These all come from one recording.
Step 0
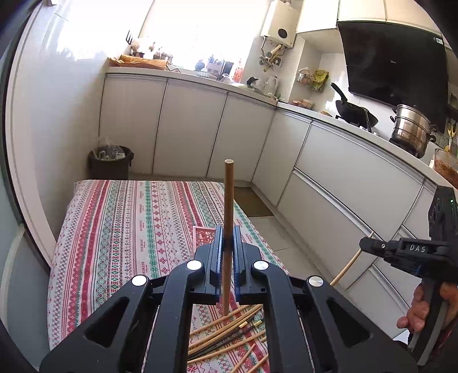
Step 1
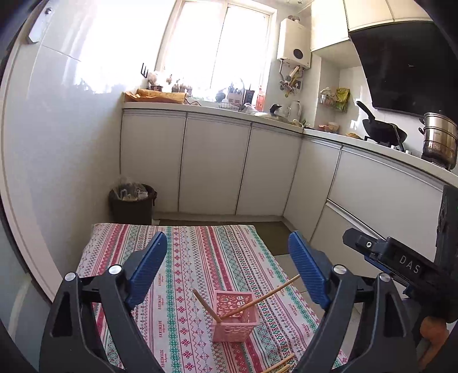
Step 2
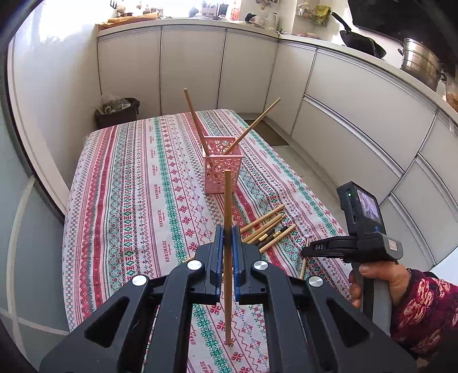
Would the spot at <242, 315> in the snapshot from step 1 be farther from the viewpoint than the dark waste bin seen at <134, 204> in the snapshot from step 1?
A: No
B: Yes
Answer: A
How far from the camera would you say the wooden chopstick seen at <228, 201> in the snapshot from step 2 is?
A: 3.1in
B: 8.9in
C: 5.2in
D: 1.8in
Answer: C
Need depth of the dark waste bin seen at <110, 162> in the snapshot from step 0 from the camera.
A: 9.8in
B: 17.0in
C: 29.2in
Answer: C
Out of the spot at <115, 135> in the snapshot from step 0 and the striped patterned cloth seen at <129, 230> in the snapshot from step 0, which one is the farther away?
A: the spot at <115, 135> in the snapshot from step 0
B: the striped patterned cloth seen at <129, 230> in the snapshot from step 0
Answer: A
